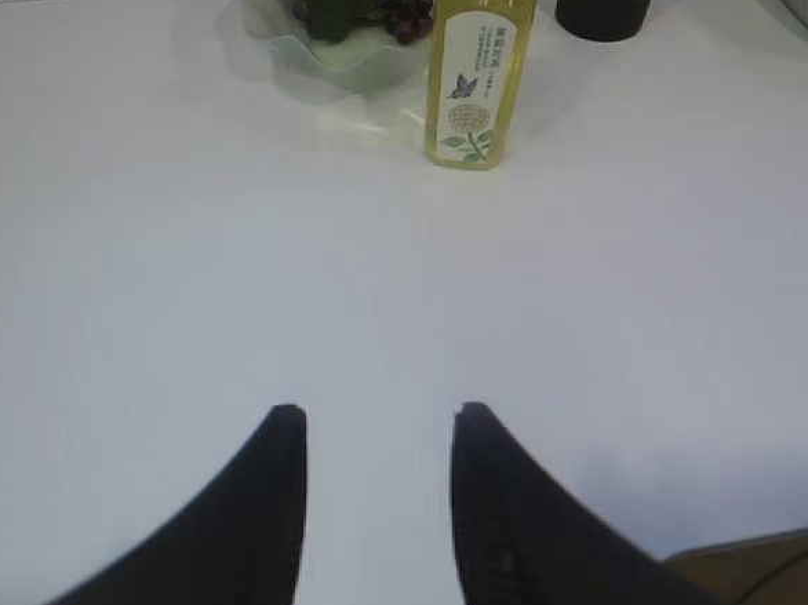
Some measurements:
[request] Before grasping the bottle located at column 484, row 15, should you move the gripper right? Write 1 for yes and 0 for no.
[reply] 1
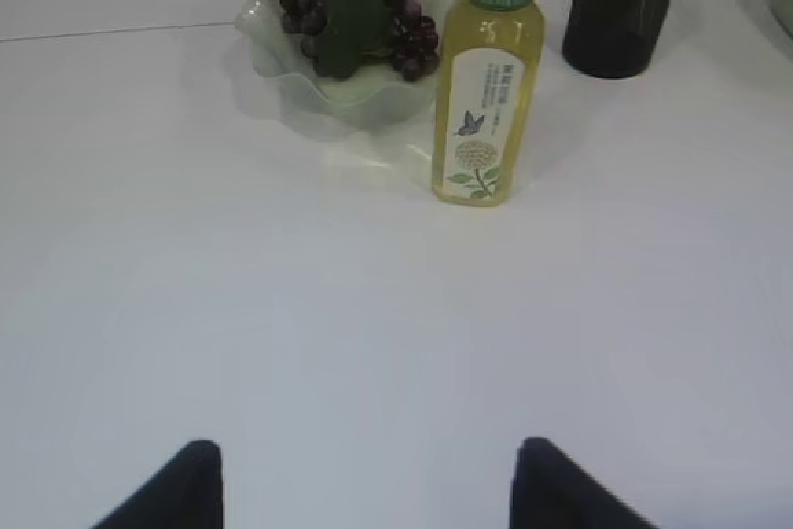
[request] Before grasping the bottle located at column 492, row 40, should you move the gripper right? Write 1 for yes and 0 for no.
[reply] 1
